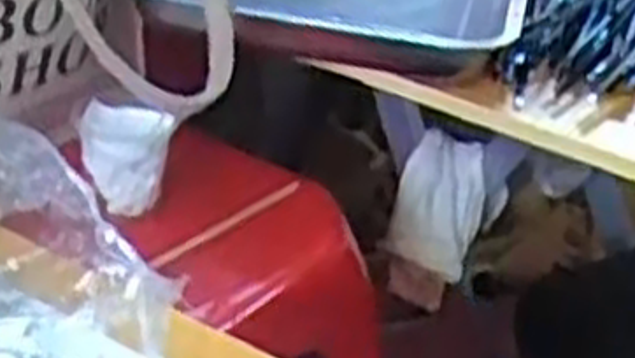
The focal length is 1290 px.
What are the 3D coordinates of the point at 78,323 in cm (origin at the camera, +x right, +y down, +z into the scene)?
(-11.5, 6.9, 63.0)

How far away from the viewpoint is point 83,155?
815 millimetres

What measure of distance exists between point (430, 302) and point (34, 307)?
437 mm

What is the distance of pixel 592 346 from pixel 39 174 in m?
0.47

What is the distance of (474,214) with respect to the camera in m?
0.99

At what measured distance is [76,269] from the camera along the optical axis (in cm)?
68.4

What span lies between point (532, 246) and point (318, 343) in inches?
23.27

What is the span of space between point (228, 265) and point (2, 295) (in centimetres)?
19.9

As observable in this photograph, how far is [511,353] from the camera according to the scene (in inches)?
39.28

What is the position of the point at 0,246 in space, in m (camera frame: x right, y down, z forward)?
(-0.177, 0.037, 0.730)

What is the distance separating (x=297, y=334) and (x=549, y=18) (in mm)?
272

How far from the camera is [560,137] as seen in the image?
0.79 meters

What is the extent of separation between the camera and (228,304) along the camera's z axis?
2.643 ft

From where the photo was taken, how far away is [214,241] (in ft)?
2.70

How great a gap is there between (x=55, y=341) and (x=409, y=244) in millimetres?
409

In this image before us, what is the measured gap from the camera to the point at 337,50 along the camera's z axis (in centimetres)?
81.5

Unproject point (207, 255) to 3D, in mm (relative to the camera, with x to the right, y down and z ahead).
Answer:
(-68, 47, 815)

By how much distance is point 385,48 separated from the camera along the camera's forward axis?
2.622ft
